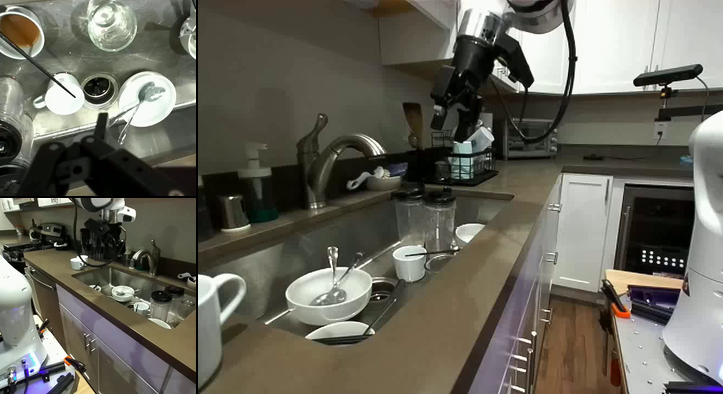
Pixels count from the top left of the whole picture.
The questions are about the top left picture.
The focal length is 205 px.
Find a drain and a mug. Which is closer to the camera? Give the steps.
Drain: at (98, 89), depth ~ 63.4 cm
Mug: at (66, 106), depth ~ 53.7 cm
Depths: 53.7 < 63.4
Answer: mug
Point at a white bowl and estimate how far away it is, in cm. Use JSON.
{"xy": [163, 108], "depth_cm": 64.6}
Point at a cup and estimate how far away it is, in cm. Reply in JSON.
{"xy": [10, 52], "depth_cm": 43.9}
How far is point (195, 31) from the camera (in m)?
0.526
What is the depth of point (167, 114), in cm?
63.9
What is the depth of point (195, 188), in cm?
8.2
